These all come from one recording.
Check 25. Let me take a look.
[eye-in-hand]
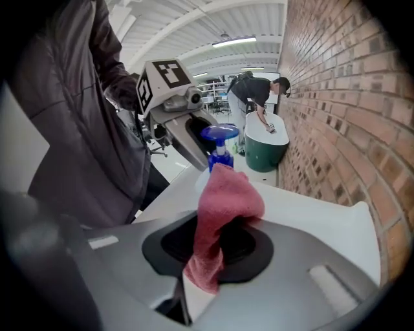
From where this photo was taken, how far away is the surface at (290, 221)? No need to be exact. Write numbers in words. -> Six inches
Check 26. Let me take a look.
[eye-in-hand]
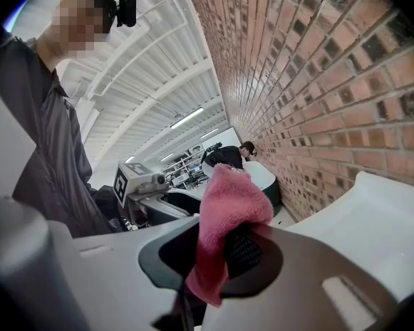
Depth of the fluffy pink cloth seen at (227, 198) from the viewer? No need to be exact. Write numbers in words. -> Three inches
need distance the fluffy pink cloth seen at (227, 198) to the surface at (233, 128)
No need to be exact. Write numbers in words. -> One hundred thirty-eight inches
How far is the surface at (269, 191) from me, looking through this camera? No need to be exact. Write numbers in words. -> Forty-five inches
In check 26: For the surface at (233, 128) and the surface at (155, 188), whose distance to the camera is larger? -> The surface at (233, 128)
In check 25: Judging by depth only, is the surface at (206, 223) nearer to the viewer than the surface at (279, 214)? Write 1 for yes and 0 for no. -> 1
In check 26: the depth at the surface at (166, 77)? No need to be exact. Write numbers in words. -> Sixty-nine inches
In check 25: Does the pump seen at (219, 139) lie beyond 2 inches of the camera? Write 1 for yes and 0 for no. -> 1
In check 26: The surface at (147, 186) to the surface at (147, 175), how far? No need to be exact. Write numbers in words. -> One inch
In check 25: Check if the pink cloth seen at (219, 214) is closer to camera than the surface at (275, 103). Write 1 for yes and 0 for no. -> 1
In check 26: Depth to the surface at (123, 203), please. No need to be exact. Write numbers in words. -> Six inches
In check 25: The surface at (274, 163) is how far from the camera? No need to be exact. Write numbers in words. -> Forty-seven inches
